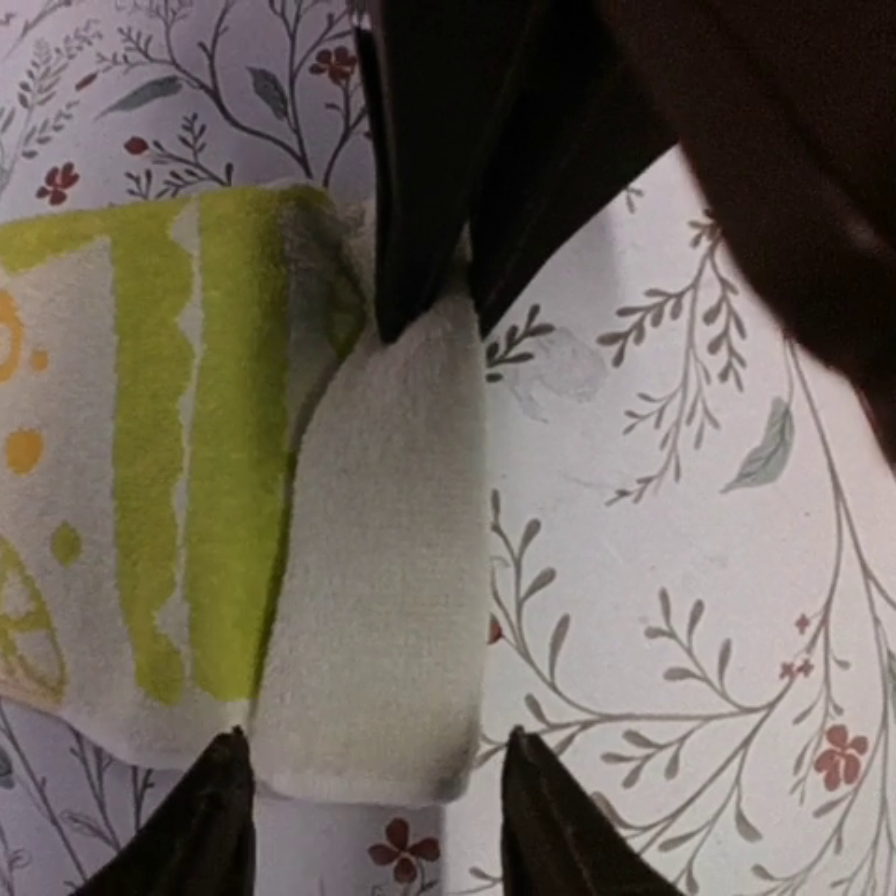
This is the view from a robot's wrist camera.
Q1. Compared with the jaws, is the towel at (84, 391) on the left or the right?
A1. left

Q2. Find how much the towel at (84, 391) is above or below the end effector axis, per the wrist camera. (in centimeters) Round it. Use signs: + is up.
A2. 4

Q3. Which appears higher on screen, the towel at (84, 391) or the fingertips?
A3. the towel at (84, 391)

